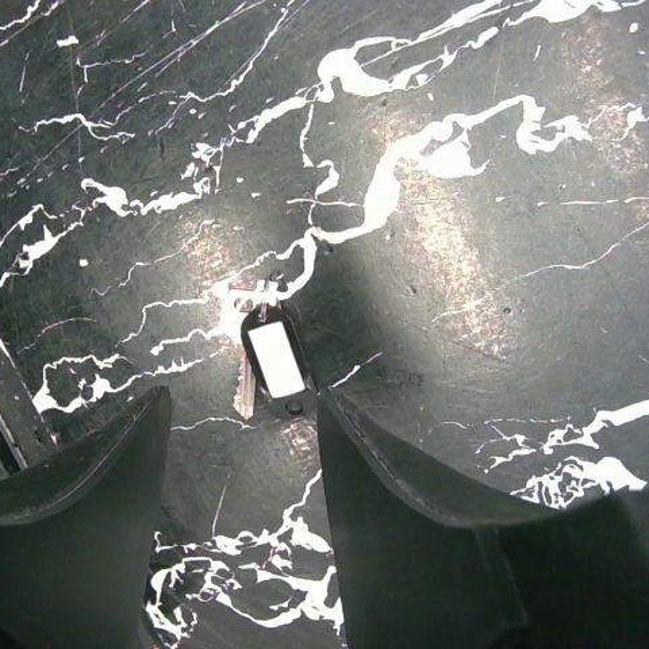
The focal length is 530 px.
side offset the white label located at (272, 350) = Right: 0.011 m
